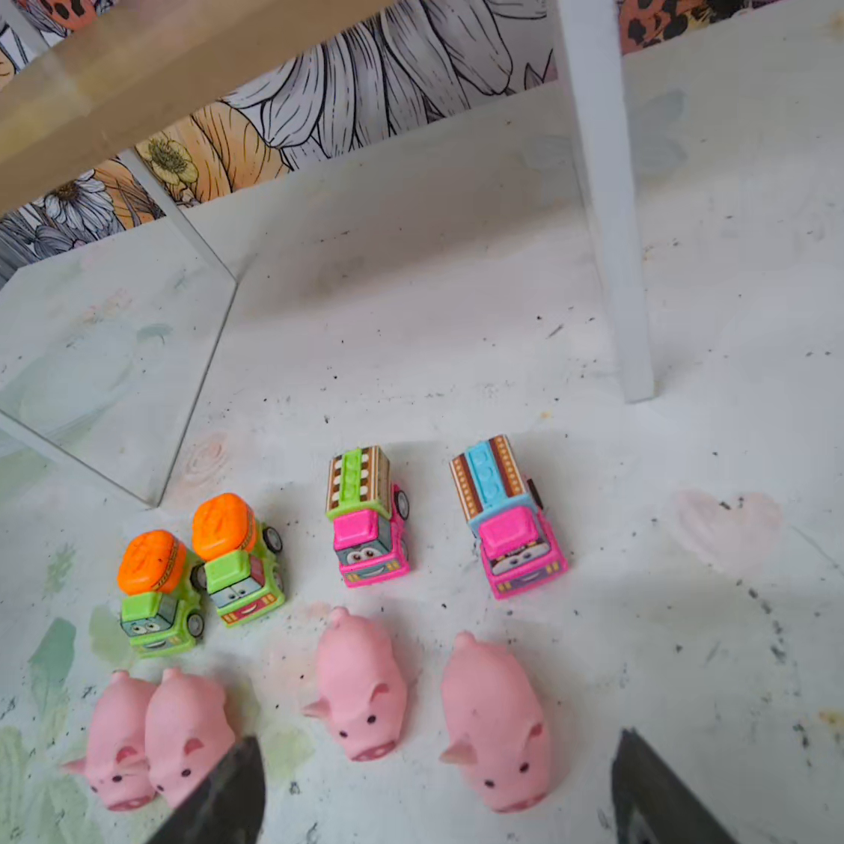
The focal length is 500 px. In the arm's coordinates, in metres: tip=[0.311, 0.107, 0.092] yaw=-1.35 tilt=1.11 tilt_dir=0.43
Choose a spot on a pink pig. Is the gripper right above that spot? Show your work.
Pink pig: at (358, 705)
Spot straight below the gripper: (521, 790)
Offset right in the picture ~ -0.053 m
Offset up in the picture ~ 0.024 m
Picture right, in the arm's axes = (cos(yaw), sin(yaw)) = (cos(-1.35), sin(-1.35)) = (0.219, -0.976)
Picture up, in the arm's axes = (-sin(yaw), cos(yaw)) = (0.976, 0.219)
Move = offset right * picture right + offset up * picture up = -0.053 * (0.219, -0.976) + 0.024 * (0.976, 0.219) = (0.012, 0.057) m
New position = tip + move = (0.311, 0.107) + (0.012, 0.057) = (0.323, 0.164) m
Length of the move = sqrt(0.012**2 + 0.057**2) = 0.058 m
Lined up (within 0.02 m)? 0.058 >= 0.02, so no
